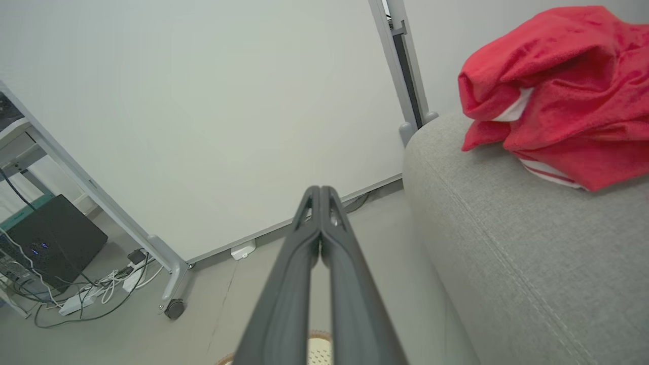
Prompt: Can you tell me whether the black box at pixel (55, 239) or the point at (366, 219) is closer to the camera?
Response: The point at (366, 219).

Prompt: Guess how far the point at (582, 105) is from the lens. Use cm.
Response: Approximately 18.2 centimetres.

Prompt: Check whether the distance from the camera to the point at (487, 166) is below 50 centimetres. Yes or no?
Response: Yes.

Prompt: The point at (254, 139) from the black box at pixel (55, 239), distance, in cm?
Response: Approximately 177.1 centimetres.

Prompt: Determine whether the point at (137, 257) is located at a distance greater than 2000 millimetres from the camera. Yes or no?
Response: No.

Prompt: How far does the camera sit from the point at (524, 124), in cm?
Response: Approximately 22.4 centimetres.

